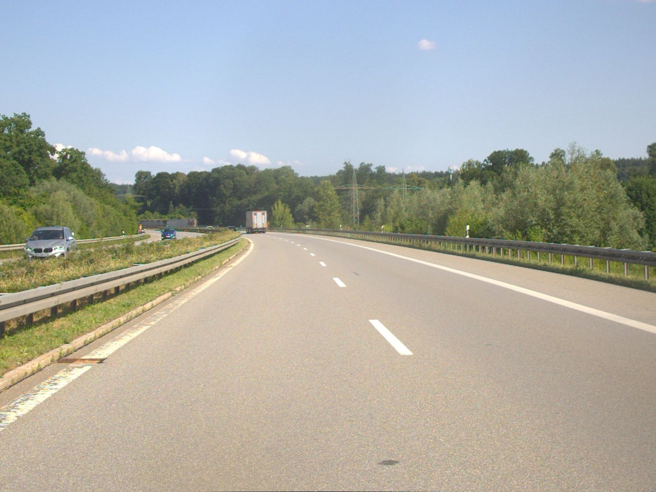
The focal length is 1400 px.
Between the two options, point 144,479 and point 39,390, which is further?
point 39,390

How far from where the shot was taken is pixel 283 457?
30.4 feet

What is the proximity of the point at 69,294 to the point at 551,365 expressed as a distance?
7.77 m

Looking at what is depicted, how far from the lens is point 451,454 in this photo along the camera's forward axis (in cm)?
941

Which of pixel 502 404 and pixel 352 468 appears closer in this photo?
pixel 352 468

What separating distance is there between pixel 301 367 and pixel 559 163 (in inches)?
2525

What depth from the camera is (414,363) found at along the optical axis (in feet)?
50.8

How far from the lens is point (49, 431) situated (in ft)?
34.4

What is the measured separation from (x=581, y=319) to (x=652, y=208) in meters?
55.6

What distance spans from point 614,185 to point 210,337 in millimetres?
59201

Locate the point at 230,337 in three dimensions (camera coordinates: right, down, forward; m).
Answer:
(-1.32, 1.23, 19.01)

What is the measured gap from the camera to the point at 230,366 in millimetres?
15312

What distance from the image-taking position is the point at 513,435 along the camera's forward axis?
10157mm

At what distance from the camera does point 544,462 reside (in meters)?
9.15

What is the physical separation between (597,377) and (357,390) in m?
2.58

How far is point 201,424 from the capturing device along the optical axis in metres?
10.8

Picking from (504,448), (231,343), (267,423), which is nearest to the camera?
(504,448)

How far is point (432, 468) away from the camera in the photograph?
29.2ft

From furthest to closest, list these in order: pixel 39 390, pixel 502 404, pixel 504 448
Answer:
pixel 39 390 > pixel 502 404 > pixel 504 448

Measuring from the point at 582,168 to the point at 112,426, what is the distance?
67039 mm

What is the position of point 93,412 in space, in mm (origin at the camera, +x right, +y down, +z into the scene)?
(-1937, 1369, 11590)

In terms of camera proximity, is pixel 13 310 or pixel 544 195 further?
pixel 544 195

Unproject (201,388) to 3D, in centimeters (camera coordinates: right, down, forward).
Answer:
(-119, 133, 1321)
